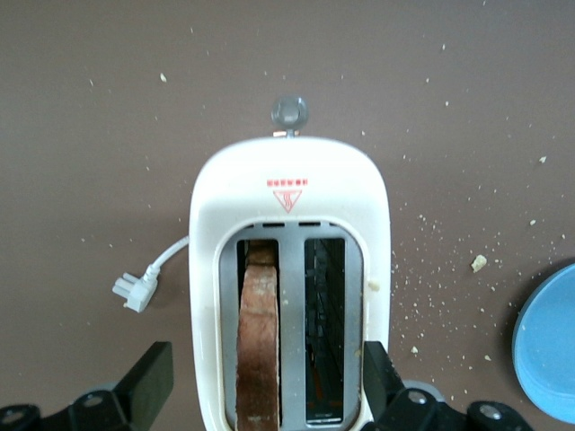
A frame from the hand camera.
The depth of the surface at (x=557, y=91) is 0.366m.
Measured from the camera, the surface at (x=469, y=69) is 0.360m away.
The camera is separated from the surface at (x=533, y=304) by 0.369m.
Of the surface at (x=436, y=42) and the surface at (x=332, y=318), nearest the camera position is the surface at (x=332, y=318).
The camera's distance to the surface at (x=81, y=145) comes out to 0.352m.
